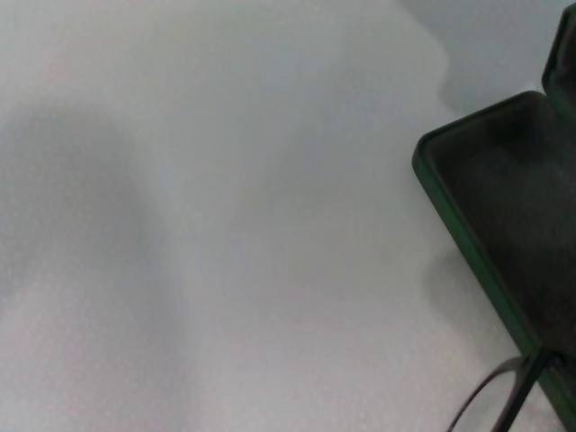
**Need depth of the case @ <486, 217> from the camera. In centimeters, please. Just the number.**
23.5

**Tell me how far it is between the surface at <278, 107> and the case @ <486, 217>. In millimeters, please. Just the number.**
109

